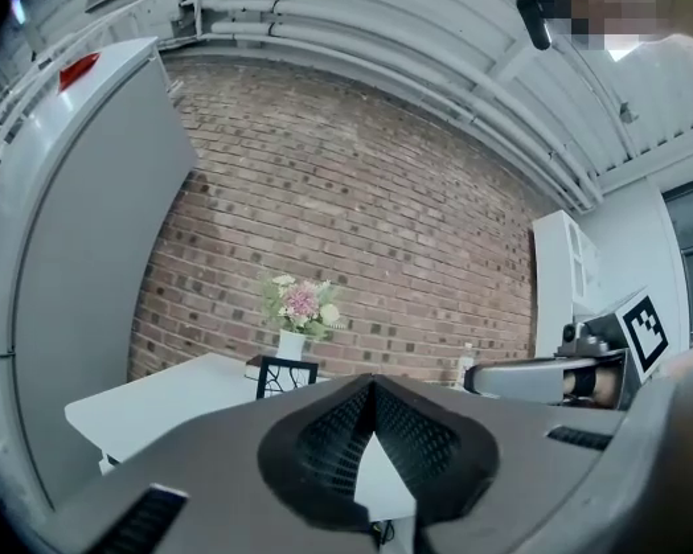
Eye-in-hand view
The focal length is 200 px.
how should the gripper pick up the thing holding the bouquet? Gently, keeping it upright
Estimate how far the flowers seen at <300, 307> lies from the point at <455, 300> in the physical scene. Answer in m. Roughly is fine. 0.87
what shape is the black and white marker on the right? It's a square.
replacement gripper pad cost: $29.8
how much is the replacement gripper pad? $29.8
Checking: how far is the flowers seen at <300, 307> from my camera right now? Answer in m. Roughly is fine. 0.37
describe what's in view A wrist or hand-held gripper camera looks toward a brick wall, with a bouquet on a white table, a tall grey panel on the left and white pipes along the ceiling.
